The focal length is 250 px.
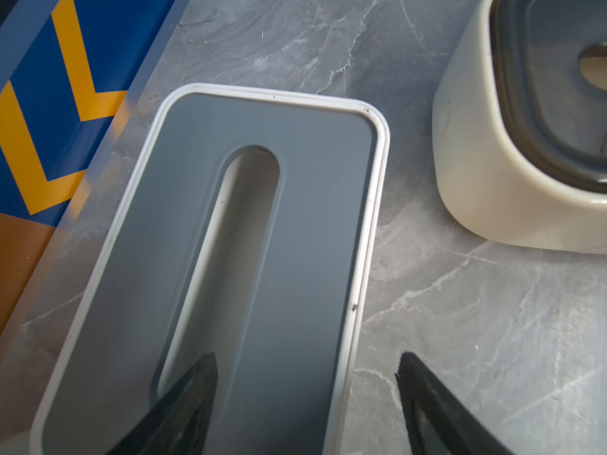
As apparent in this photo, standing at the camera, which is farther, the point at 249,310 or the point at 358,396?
the point at 358,396

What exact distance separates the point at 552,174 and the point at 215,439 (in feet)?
0.52

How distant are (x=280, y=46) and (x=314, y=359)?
0.751 feet

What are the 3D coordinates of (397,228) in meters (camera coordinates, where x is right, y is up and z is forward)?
(0.062, 0.000, 0.166)

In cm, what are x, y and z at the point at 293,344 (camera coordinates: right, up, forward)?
(-0.4, -4.4, 10.4)

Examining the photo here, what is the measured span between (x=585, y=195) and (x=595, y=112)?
0.04 metres

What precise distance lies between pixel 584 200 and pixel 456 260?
7.3 centimetres

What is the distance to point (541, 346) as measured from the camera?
13.9cm

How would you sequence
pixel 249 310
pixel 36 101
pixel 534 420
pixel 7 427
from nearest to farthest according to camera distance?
pixel 249 310, pixel 534 420, pixel 7 427, pixel 36 101

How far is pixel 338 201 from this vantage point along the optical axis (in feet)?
0.38

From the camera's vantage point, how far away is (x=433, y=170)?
0.17m

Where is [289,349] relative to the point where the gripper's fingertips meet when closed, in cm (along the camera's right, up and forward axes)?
(-0.8, 0.3, 0.7)

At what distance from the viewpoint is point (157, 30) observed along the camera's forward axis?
270 millimetres

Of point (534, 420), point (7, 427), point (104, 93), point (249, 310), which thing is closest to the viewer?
point (249, 310)

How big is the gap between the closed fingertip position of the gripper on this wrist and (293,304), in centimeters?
2.3

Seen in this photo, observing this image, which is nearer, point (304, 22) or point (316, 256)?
point (316, 256)

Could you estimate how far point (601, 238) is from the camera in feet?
0.37

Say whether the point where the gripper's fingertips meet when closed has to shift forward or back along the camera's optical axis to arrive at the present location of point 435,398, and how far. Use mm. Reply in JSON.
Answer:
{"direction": "back", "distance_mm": 21}

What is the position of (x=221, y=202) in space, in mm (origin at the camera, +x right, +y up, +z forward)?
(-40, 12, 127)

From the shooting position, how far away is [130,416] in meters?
0.11

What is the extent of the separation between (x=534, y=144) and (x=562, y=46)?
0.05 meters

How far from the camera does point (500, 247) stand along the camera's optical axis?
0.15 metres

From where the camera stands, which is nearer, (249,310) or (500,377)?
(249,310)

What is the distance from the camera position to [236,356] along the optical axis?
0.10 metres

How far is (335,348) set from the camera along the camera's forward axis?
3.97 inches

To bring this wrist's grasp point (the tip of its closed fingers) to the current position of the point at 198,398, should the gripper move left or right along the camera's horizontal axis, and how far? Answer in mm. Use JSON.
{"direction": "left", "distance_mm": 35}

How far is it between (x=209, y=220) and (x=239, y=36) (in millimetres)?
191
